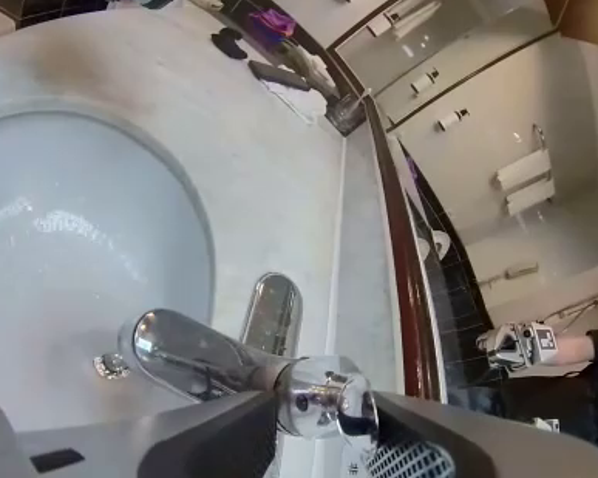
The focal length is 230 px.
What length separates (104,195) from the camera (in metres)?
0.218

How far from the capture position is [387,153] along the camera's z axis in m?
0.456

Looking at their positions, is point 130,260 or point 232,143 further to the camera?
point 232,143

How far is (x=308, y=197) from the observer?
0.409 m

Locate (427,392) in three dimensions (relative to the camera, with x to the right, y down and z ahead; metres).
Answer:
(0.107, 0.127, 0.153)

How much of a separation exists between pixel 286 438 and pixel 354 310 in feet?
0.550

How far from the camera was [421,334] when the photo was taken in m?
0.192

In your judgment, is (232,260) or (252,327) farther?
(232,260)

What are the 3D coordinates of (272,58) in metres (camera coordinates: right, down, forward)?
(-0.086, -0.549, 0.630)

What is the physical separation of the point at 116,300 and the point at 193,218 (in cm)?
12.4

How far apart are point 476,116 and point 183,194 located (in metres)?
1.386

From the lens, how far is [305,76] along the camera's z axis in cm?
74.1

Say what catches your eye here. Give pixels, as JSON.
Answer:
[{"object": "chrome lever", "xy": [323, 398]}]

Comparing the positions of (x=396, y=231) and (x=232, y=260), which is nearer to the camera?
(x=232, y=260)

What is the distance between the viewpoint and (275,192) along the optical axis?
13.86 inches

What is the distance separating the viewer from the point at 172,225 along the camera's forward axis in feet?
0.808

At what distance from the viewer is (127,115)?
0.226 meters

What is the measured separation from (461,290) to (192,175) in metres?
1.770
